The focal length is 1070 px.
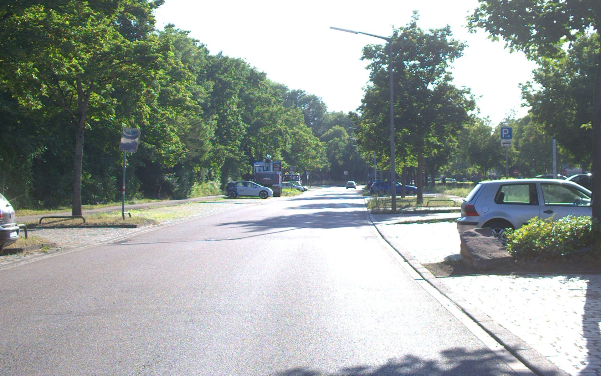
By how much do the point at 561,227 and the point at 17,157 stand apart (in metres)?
33.8

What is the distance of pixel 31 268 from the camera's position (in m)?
20.7

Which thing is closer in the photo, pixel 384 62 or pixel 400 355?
pixel 400 355

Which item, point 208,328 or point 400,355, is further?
point 208,328

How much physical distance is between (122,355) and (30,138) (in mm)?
39139

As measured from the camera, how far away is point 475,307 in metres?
13.3

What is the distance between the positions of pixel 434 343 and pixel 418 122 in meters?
48.5

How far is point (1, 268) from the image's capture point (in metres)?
20.5

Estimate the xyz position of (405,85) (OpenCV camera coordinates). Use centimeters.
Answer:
(585, -532, 5844)

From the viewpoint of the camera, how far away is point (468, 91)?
60006mm

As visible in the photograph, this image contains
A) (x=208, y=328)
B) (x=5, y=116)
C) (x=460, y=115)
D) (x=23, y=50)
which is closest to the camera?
(x=208, y=328)

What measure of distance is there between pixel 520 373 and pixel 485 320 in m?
3.25

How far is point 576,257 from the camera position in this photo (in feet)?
55.2

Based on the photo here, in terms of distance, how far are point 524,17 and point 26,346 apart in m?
10.7

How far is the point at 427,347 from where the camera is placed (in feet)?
33.0

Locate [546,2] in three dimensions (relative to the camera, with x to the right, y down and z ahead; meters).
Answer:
(4.20, -3.05, 18.19)

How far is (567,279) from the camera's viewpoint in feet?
53.0

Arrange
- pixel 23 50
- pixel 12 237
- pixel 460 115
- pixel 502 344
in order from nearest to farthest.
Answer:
pixel 502 344 → pixel 12 237 → pixel 23 50 → pixel 460 115

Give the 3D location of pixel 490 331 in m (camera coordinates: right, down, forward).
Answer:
(1.99, 1.51, 11.10)

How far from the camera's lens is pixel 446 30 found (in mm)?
59801

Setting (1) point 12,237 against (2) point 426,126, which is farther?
(2) point 426,126

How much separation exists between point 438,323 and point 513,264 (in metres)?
5.53

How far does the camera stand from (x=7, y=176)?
47.0m
